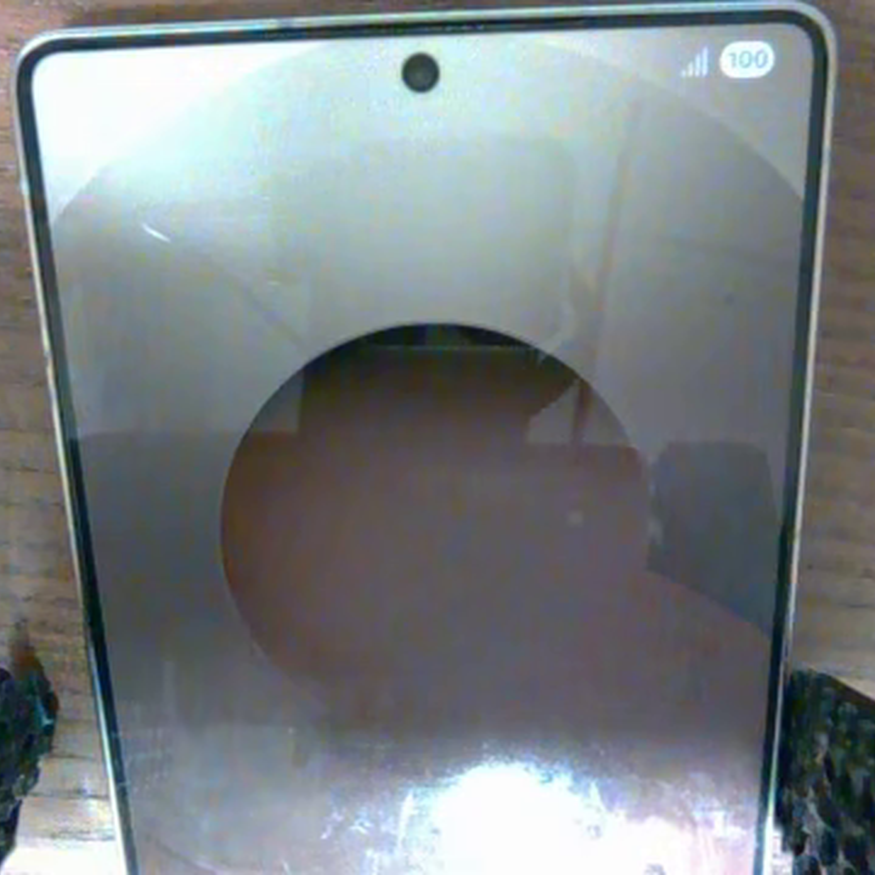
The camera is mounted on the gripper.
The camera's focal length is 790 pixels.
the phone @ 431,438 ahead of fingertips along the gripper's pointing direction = 7 millimetres.
